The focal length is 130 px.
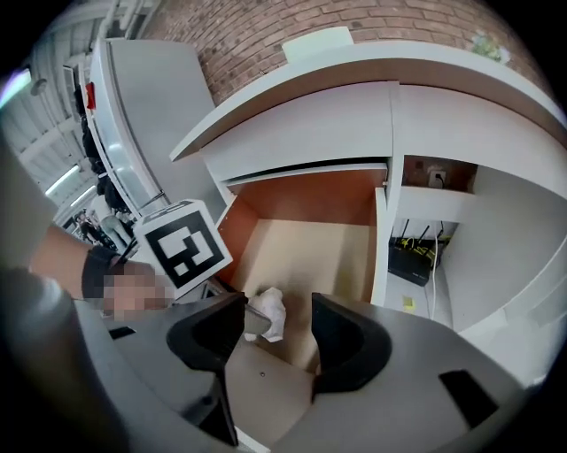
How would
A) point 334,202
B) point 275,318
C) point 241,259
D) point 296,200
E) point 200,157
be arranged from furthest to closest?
1. point 200,157
2. point 241,259
3. point 296,200
4. point 334,202
5. point 275,318

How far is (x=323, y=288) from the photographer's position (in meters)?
0.22

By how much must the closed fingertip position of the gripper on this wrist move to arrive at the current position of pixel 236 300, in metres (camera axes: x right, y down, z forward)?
(-0.023, -0.006, -0.029)

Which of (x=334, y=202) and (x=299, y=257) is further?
(x=299, y=257)

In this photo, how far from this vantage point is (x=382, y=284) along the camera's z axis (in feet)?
0.33

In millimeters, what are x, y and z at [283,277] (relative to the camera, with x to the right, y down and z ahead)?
(2, 103, 264)

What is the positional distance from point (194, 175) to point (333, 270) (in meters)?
0.67

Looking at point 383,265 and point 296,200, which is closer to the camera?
point 383,265

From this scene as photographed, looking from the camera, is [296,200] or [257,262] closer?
[296,200]

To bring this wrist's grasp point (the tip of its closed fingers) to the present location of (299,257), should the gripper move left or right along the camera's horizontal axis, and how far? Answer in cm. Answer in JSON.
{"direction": "right", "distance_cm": 4.3}

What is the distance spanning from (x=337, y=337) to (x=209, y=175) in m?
0.75

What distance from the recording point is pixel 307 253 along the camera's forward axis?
267mm

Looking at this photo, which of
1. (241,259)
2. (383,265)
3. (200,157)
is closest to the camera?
(383,265)

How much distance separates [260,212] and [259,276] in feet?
0.53

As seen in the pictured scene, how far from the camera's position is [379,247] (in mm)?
118

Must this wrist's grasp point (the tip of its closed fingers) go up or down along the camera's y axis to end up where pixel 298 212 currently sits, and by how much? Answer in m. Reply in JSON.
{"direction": "up", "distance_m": 0.085}

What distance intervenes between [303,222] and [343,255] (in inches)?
4.71

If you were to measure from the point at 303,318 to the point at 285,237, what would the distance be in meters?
0.17

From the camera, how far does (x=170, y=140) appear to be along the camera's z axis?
40.3 cm

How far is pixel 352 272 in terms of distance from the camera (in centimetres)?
21.0

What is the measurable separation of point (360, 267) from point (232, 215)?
0.29 meters

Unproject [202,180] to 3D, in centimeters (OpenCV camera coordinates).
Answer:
(-38.9, -22.6, 57.5)

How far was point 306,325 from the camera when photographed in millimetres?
196

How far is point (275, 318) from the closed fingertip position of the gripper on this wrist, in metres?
0.12

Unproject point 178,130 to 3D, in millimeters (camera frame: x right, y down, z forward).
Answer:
(-458, -429, 421)

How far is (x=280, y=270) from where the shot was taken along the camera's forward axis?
10.82 inches

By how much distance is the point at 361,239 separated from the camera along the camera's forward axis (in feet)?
0.76
